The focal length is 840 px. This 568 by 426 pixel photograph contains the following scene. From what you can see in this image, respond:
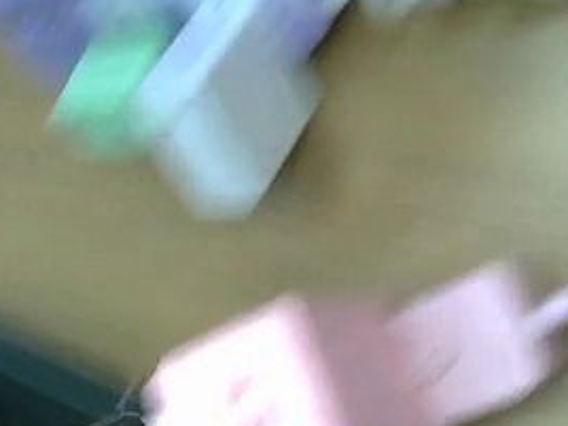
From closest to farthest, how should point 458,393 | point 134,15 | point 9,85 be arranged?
1. point 458,393
2. point 134,15
3. point 9,85

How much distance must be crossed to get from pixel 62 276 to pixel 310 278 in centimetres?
14.3

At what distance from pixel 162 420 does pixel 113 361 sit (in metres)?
0.14

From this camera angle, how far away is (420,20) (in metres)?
0.33

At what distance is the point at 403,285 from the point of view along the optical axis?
32.4 centimetres

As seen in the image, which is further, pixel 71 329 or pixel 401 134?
pixel 71 329

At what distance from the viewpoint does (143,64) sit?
0.33 meters

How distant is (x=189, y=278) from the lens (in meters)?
0.38

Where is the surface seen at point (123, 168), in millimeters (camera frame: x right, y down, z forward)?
(-73, -19, 411)

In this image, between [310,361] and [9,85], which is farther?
[9,85]

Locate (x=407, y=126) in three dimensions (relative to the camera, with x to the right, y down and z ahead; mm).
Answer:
(49, -33, 329)

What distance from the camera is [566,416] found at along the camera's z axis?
28.3cm

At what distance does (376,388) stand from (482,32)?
0.459 feet

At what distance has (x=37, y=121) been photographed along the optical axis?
446mm

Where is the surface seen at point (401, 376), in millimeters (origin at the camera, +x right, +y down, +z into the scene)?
(40, 56, 283)

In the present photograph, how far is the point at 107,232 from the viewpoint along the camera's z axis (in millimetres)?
415

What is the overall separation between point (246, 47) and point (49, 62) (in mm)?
115

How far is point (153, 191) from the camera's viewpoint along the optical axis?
15.75 inches

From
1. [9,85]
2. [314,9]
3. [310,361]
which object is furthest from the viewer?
[9,85]

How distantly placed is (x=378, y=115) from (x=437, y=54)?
0.109 ft

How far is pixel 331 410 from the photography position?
0.24 meters

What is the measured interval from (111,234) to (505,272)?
20.4 cm

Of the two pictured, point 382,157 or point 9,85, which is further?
point 9,85
